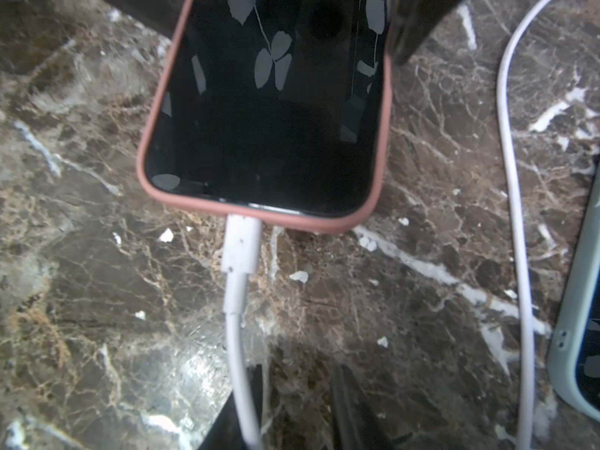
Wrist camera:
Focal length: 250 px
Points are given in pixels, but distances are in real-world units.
Q: Tell me how far it is between pixel (575,208) and pixel (222,291). No need to be exact. Tell me briefly.
A: 17 centimeters or so.
Q: Tell me how far it is between pixel (498,413) and pixel (555,403). No need to be exact. Tell me briefly.
A: 2 centimeters or so.
Q: Tell me how far it is between pixel (521,159) and pixel (2,198). No need to be exact. Tell me briefly.
A: 27 centimeters or so.
Q: Checking: how far is pixel (2,198) from my camera right now? No need to be exact. Tell me briefly.
A: Maybe 13 centimeters.
